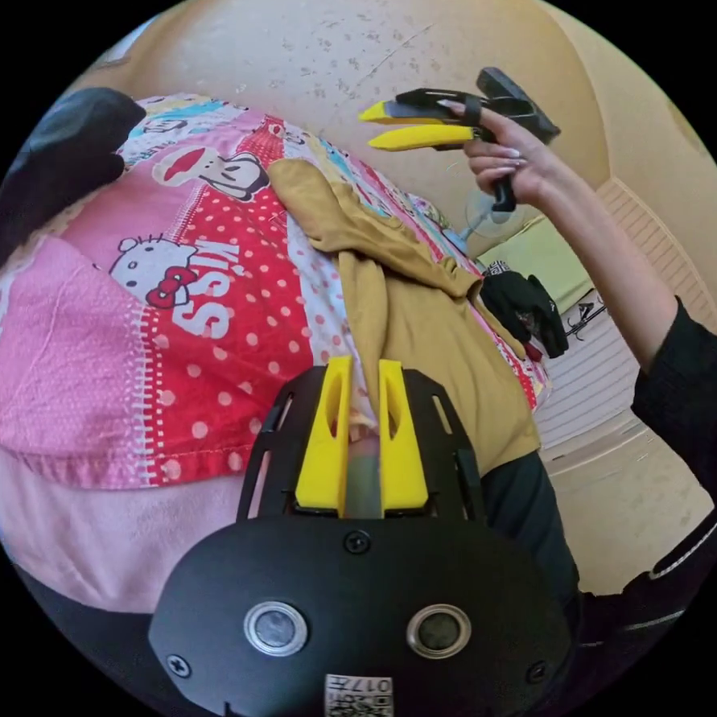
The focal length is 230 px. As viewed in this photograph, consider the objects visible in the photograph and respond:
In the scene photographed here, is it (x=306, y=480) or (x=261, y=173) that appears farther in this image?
(x=261, y=173)

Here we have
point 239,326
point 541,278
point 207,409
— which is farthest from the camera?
point 541,278

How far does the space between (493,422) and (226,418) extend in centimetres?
32.7

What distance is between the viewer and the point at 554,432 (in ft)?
6.43

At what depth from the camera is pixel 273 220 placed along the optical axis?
9.73 inches

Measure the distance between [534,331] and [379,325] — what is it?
3.519ft

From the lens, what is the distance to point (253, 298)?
15.8 centimetres

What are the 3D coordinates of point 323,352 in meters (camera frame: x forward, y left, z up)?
(0.178, 0.028, 0.005)

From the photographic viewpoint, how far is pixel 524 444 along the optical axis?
1.383 feet

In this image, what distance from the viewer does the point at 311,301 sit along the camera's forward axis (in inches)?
7.91

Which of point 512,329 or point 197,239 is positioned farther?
point 512,329

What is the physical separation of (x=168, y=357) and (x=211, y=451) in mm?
53

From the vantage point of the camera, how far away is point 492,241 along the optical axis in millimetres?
2108

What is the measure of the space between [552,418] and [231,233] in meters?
3.10

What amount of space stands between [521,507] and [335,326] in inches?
19.79

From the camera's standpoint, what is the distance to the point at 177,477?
75 millimetres

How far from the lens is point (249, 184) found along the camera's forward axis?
0.892 feet

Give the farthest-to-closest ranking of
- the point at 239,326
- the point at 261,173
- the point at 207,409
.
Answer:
the point at 261,173
the point at 239,326
the point at 207,409

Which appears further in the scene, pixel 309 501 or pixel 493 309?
pixel 493 309

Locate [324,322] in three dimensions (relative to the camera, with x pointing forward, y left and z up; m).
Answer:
(0.197, 0.030, 0.032)

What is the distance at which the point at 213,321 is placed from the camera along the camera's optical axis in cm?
12.8

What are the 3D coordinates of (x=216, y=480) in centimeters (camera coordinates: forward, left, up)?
(9.0, 7.1, -5.9)

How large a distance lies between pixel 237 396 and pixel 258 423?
0.02 metres
